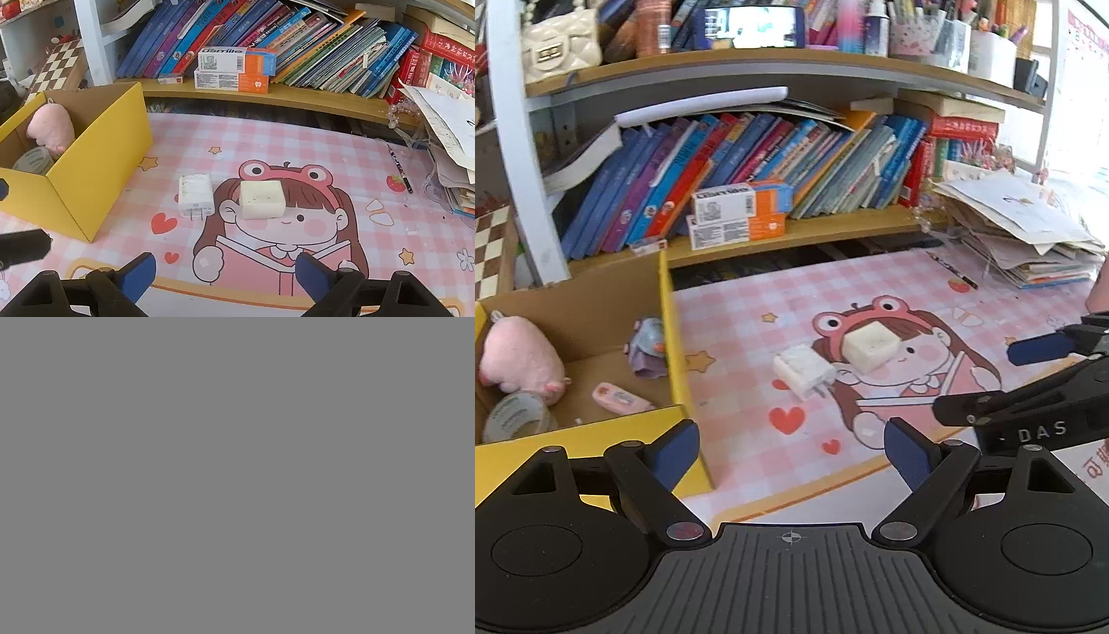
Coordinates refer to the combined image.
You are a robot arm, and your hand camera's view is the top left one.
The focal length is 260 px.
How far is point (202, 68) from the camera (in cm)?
45.8
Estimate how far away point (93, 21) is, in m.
0.378
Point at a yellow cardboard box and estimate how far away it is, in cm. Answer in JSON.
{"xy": [100, 171], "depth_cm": 30.5}
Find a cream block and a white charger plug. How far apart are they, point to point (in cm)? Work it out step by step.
Cream block: at (262, 199), depth ≈ 31.0 cm
White charger plug: at (195, 195), depth ≈ 31.8 cm
Offset across the image ≈ 8.2 cm
Depth offset = 31.8 - 31.0 = 0.8 cm
Straight-line distance = √(offset across the image² + depth offset²) = √(8.2² + 0.8²) = 8.2 cm
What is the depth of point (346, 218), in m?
0.319
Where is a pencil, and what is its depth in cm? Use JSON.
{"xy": [400, 168], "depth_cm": 37.9}
